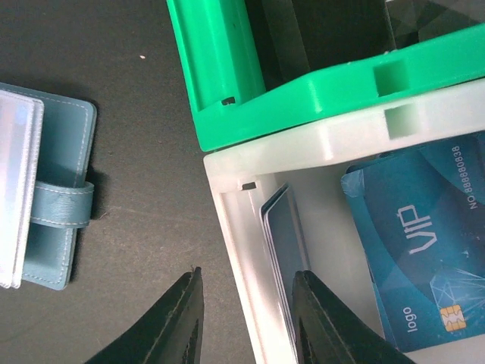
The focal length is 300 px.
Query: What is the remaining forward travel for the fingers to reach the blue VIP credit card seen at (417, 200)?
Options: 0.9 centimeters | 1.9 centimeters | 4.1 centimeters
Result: 4.1 centimeters
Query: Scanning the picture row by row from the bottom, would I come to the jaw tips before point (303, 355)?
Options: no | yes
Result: no
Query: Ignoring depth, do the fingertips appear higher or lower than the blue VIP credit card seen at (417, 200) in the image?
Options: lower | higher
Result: lower
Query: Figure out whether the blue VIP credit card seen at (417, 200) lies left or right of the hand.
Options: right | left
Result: right
